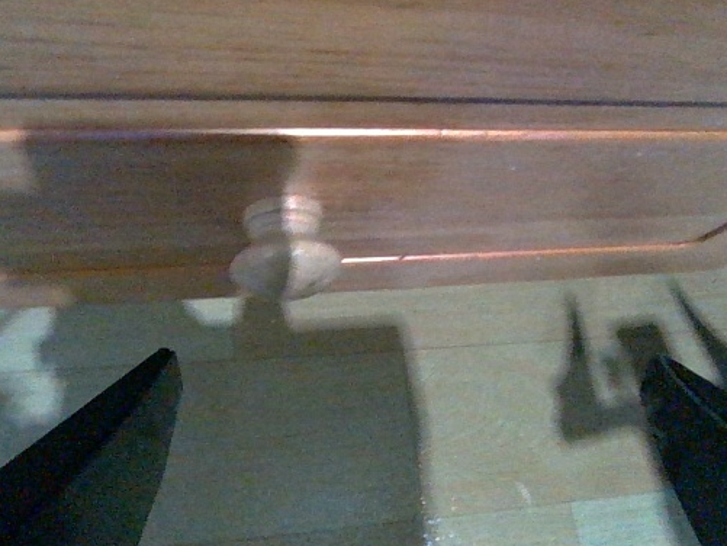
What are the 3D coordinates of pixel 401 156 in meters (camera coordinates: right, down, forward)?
(0.007, -0.022, 0.110)

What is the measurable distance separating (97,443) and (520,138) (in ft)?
0.29

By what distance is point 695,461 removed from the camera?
0.09m

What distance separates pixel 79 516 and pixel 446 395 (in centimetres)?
43.5

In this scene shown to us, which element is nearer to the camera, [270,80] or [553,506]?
[270,80]

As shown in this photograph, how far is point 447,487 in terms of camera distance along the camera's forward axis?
0.46 metres

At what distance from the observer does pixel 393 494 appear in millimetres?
449

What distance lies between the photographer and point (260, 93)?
8.9cm

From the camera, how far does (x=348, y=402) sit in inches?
18.51

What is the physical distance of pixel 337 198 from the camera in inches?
4.77

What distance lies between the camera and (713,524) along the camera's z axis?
0.09 m

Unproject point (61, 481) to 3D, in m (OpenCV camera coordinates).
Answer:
(-0.036, 0.025, 0.069)

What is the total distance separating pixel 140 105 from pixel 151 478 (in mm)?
58

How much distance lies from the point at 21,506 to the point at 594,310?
0.55m

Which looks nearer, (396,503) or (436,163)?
(436,163)

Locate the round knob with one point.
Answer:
[283, 254]

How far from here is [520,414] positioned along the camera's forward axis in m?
0.49

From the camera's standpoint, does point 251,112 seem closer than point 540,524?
Yes
